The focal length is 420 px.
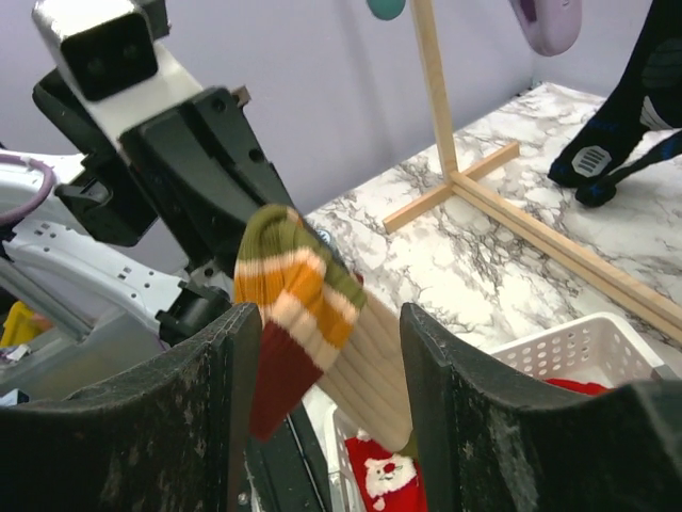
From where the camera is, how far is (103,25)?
18.1 cm

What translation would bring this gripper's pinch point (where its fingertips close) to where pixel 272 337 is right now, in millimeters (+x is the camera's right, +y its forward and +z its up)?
(-23, 19, -12)

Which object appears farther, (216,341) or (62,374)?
(62,374)

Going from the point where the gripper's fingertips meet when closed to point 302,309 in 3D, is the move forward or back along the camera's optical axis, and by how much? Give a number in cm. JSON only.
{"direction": "forward", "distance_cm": 2.5}

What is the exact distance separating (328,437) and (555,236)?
0.370 metres

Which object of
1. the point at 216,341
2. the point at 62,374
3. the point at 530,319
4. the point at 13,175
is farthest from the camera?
the point at 62,374

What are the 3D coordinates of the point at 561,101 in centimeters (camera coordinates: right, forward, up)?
(41.3, 78.8, 29.9)

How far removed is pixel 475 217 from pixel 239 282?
52.9 centimetres

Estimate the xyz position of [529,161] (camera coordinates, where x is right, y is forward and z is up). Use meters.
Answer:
(0.310, 0.697, 0.164)

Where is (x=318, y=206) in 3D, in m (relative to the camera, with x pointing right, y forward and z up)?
(-0.054, 0.861, 0.108)

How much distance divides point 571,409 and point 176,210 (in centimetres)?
22.3

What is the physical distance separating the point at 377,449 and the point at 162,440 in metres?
0.385

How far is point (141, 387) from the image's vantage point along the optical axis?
75 mm

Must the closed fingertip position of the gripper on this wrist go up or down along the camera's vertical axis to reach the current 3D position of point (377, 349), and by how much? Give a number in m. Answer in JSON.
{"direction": "down", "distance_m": 0.026}

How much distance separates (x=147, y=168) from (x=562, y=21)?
0.627ft

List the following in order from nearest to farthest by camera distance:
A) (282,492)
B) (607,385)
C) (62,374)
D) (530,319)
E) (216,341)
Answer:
(216,341)
(607,385)
(282,492)
(530,319)
(62,374)

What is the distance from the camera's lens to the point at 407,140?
2.824 ft

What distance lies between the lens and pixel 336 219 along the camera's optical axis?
761 mm

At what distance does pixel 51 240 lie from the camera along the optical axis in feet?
1.551

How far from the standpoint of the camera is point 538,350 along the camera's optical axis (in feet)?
1.319

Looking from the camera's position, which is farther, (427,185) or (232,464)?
(427,185)

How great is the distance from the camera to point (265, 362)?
0.168 metres

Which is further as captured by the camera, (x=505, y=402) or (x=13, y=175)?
(x=13, y=175)

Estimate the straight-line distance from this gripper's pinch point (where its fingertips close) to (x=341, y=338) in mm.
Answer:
38

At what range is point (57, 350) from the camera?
2.486 ft

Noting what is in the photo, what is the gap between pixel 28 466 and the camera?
1.78 inches

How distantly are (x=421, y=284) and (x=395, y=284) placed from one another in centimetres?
3.8
